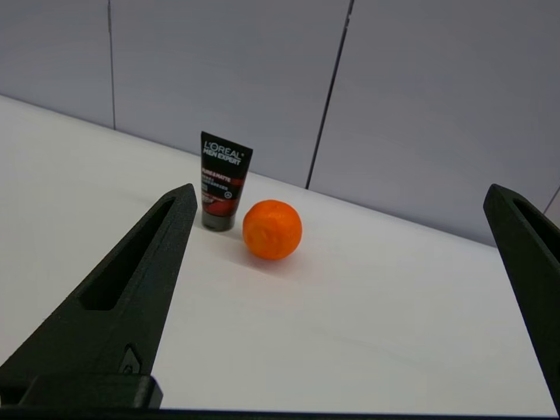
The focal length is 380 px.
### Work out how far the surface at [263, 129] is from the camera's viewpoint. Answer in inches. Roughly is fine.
Approx. 26 in.

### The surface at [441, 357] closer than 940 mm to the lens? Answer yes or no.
Yes.

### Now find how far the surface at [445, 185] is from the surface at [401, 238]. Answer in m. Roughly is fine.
Approx. 0.11 m.

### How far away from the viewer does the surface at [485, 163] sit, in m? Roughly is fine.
Approx. 0.56 m.

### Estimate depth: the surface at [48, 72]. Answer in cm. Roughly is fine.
Approx. 73 cm.

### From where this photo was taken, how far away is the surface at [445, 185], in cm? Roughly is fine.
Approx. 60 cm.

